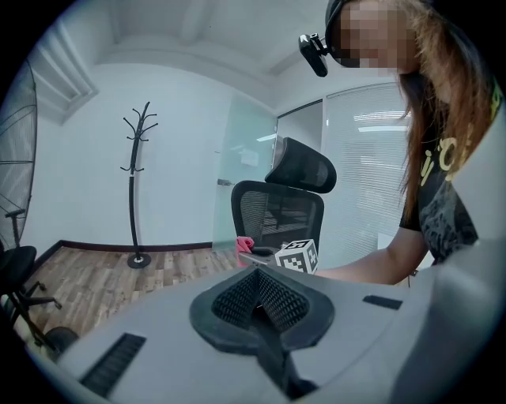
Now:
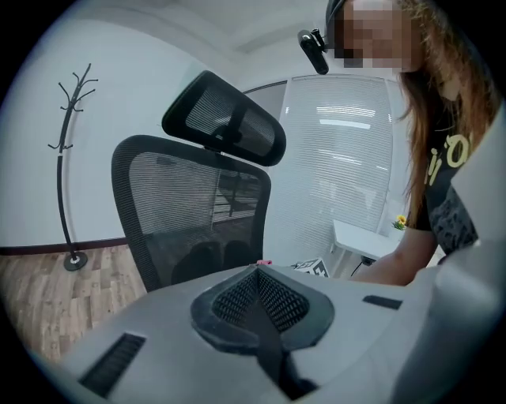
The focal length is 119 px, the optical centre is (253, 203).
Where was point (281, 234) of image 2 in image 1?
[329, 247]
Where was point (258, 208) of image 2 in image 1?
[313, 227]
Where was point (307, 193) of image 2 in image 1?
[353, 208]
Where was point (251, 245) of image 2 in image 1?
hidden
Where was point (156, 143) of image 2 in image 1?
[254, 185]
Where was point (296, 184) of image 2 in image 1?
[342, 199]
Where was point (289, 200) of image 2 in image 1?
[337, 215]
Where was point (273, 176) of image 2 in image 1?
hidden
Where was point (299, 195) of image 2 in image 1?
[346, 210]
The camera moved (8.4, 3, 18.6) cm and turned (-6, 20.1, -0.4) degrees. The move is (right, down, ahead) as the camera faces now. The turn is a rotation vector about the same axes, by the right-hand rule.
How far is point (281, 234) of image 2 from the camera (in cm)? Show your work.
Match in image 1: (329, 247)
Lens distortion: too large to triangulate
Estimated depth ~ 121.4 cm
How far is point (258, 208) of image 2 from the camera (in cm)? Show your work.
Match in image 1: (313, 227)
Lens distortion: small
Corrected for the turn = (313, 227) rotated by (6, -20.1, 0.4) degrees = (266, 213)
Shift in x = 266 - 258 = 8 px, too small to triangulate
Estimated depth ~ 51.5 cm
